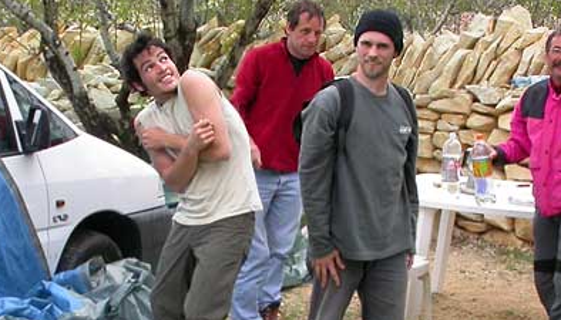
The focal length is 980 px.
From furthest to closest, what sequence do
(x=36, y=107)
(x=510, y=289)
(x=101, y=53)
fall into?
(x=101, y=53) > (x=510, y=289) > (x=36, y=107)

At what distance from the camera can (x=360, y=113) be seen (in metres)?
3.96

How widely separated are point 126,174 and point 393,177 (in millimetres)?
1970

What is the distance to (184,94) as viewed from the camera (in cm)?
394

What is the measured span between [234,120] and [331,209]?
1.78ft

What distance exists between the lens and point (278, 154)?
5.16 meters

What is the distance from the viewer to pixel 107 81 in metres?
10.9

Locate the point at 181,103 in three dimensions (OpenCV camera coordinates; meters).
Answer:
(-0.40, -0.23, 4.02)

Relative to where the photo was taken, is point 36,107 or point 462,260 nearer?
point 36,107

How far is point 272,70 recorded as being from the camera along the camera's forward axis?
5195mm

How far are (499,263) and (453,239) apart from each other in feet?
2.28

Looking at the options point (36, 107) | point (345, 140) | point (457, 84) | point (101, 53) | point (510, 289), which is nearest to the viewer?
point (345, 140)

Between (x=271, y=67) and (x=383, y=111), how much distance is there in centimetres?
132

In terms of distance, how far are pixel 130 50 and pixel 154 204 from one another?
180cm

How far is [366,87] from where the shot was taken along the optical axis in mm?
3990

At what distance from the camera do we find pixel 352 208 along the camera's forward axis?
3952mm

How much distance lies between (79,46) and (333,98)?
29.5 feet

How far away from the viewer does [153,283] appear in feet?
15.1

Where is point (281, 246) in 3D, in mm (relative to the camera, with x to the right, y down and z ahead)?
(4, 474, 5364)

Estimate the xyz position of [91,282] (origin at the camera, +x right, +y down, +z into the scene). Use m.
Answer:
(-0.88, 0.57, 4.61)

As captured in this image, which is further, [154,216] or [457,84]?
[457,84]

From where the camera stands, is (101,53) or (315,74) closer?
(315,74)

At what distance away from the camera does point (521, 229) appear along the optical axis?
25.8 ft
